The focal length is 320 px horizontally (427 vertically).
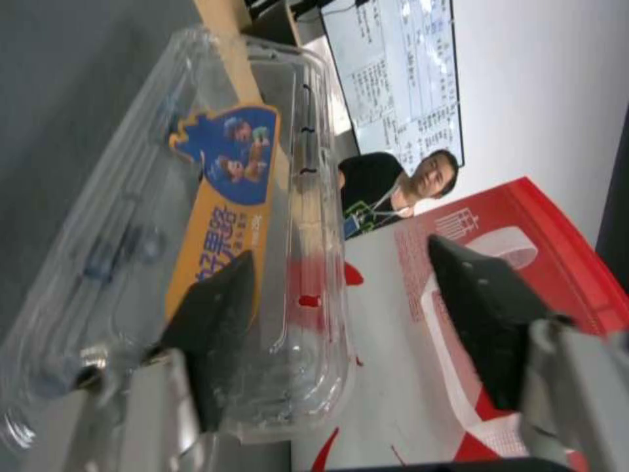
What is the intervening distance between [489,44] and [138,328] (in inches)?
112.88

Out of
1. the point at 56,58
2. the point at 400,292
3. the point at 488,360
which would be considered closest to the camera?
the point at 488,360

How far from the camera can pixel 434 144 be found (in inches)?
110.25

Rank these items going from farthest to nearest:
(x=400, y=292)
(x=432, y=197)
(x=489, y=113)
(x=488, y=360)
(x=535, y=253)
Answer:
(x=489, y=113) > (x=432, y=197) > (x=400, y=292) > (x=535, y=253) > (x=488, y=360)

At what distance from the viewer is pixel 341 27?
2228 mm

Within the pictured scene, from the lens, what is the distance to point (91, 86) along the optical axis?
18.5 cm

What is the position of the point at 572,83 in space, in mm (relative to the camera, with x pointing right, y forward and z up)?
(2103, 2575, 955)

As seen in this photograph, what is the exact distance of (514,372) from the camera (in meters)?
0.09

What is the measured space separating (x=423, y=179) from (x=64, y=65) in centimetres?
187.1

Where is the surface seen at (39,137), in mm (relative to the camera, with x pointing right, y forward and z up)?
(-127, 148, 36)

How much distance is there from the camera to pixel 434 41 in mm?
2334

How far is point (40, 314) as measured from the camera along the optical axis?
130 mm

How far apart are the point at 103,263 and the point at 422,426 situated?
9.25 inches

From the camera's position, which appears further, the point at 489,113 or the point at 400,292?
the point at 489,113

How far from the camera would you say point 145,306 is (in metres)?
0.18

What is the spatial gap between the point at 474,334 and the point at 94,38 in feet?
0.78

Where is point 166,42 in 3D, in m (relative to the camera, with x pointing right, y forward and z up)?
(-0.127, 0.275, 0.128)

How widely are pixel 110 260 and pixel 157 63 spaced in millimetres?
138

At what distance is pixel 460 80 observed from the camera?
2.51 metres

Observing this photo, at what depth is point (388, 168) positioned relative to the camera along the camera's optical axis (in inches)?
75.07

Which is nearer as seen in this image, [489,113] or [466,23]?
[466,23]

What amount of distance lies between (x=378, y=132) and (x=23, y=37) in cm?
271.2
